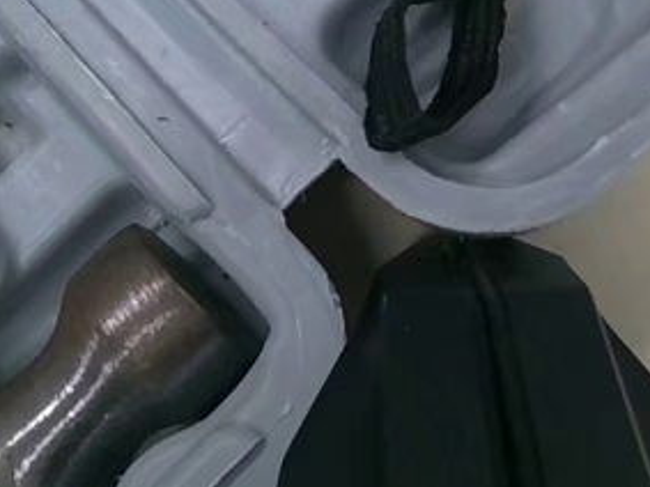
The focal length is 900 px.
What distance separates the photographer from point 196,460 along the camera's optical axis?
9.0 cm

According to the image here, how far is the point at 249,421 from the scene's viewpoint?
0.291 ft

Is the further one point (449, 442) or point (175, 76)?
point (175, 76)

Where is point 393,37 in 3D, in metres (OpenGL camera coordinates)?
(0.007, 0.021, -0.089)

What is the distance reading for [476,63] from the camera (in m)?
0.091

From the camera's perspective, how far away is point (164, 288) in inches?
3.59

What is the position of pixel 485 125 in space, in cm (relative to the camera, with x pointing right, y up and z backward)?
(1.7, 1.2, -9.4)

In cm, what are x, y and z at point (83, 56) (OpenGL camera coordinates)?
(-2.6, 2.0, -9.9)

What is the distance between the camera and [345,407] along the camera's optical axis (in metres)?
0.076

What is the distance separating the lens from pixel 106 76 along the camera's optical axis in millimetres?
98

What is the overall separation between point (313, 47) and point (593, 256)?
0.038 meters

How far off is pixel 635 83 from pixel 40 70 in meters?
0.063

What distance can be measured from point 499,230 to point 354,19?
0.029 metres

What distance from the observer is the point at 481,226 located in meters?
0.082

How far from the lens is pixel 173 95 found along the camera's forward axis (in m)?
0.095

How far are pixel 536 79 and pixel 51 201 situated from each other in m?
0.054

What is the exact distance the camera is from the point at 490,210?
0.082m

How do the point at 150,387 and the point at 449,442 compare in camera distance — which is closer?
the point at 449,442
